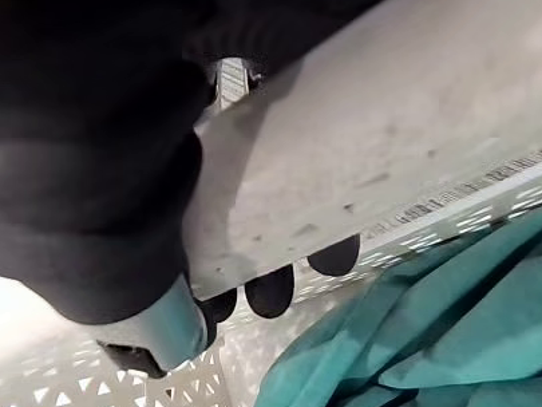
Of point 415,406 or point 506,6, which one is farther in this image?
point 415,406

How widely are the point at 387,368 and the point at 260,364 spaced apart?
114 millimetres

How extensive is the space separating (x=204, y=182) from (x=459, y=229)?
0.12 meters

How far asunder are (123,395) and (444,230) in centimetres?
16.7

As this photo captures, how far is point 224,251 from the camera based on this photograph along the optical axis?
91 millimetres

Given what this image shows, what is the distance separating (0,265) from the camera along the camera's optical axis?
0.06 metres

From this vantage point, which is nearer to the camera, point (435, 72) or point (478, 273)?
point (435, 72)

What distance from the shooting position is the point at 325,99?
6.7 cm

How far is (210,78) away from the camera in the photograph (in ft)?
0.20

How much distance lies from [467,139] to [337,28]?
29 mm

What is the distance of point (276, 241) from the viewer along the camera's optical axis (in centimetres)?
9.1

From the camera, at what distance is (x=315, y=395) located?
0.17 m

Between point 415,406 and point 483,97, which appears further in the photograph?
point 415,406

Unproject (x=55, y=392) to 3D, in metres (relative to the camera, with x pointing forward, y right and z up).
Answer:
(0.165, -0.091, -0.080)

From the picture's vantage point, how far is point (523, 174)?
11.9 cm

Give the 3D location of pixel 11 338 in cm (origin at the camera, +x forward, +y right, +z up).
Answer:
(10.8, -7.2, -3.7)

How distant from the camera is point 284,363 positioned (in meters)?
0.19
